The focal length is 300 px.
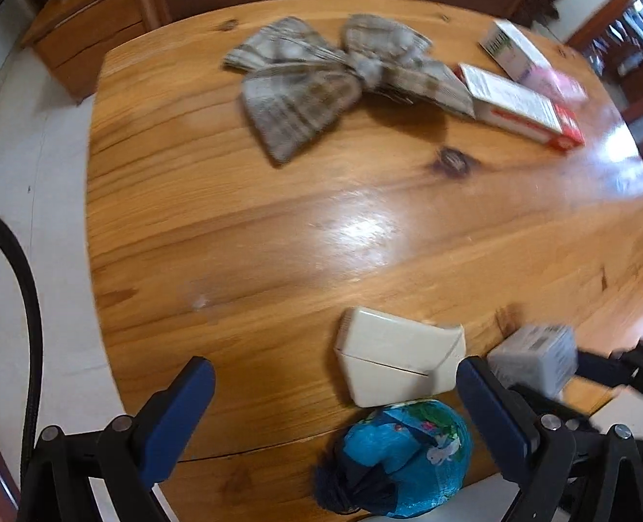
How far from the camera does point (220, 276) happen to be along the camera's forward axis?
0.142 m

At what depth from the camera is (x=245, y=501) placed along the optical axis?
0.123 metres

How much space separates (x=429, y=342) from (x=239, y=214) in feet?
0.366

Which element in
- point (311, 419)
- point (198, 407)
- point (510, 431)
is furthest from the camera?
point (311, 419)

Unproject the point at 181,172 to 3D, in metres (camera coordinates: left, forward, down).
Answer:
(0.078, 0.148, -0.050)

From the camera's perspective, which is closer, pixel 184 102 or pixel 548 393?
pixel 548 393

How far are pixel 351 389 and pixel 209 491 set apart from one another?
10.6 centimetres

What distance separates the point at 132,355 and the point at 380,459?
0.134 m

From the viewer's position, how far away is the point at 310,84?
14.2 cm

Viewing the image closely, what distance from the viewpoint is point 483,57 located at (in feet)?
0.638

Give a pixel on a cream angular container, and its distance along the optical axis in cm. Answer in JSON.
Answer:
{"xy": [397, 364], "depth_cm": 12.2}

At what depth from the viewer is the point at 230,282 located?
14.2 cm

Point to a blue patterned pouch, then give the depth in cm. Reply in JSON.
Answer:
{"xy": [404, 458], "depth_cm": 10.4}

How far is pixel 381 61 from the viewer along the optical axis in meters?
0.145

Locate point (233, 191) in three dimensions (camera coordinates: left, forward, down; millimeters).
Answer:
(46, 150, -37)

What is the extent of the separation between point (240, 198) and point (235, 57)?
0.337ft

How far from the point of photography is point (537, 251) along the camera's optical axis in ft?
0.545

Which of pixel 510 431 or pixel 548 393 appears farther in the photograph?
pixel 548 393

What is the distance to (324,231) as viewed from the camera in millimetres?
151
